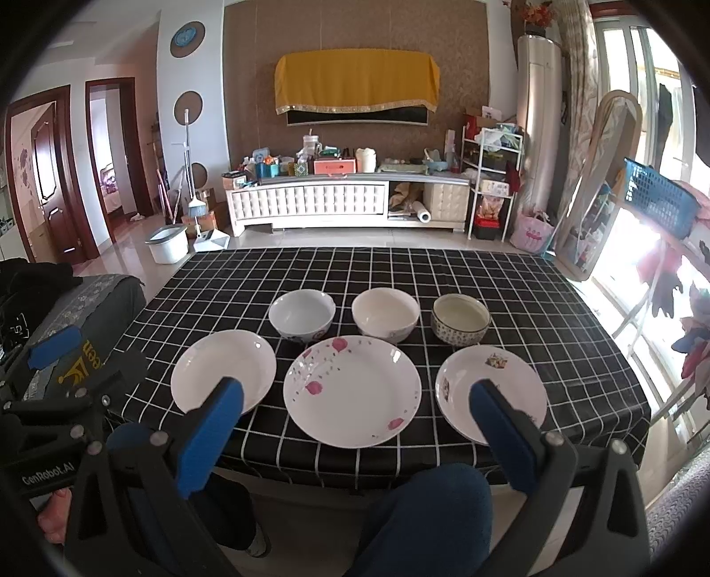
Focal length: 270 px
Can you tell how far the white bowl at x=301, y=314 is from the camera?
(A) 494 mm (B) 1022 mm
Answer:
A
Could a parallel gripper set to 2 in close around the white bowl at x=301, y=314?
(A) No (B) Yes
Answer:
A
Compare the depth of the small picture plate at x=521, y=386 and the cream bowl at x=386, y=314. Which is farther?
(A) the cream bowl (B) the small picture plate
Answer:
A
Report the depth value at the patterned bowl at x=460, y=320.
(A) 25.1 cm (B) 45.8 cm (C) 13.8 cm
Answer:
B
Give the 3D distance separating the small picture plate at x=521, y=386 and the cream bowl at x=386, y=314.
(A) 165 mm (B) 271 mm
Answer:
B
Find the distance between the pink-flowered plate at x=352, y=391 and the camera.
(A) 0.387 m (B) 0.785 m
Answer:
A
